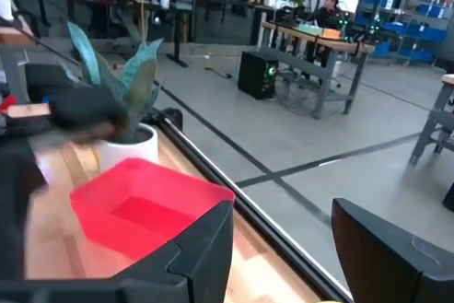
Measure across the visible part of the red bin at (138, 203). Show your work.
Actual span ≈ 15.3 cm
Opposite edges: (87, 235), (189, 176)
Span in the image = √((189 − 87)² + (235 − 176)²) = 118 px
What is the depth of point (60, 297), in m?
0.034
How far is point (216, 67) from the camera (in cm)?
472.3
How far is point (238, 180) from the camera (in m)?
2.075
